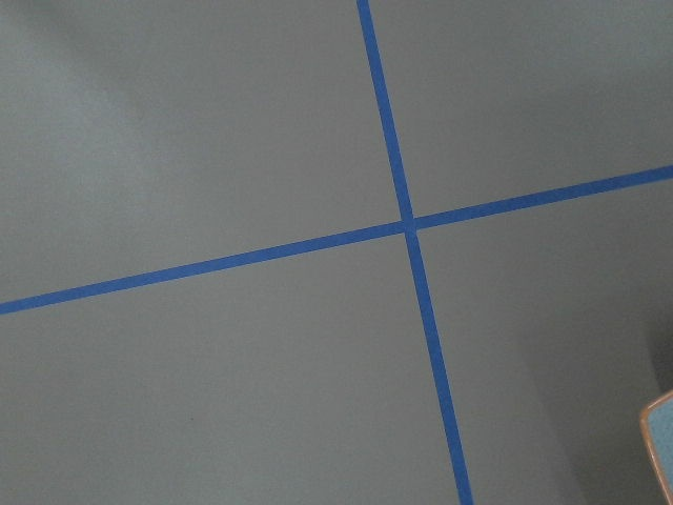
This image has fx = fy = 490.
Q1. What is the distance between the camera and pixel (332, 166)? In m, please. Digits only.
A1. 0.408

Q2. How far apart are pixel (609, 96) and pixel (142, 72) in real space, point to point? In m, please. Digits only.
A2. 0.395

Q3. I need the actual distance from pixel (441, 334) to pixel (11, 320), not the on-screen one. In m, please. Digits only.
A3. 0.375

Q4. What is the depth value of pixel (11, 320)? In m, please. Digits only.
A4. 0.432

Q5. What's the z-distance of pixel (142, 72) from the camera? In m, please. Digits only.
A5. 0.436

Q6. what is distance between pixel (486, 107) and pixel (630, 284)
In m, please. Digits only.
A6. 0.178

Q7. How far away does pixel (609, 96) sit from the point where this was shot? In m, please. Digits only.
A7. 0.387

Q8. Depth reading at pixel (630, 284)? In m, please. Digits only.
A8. 0.373

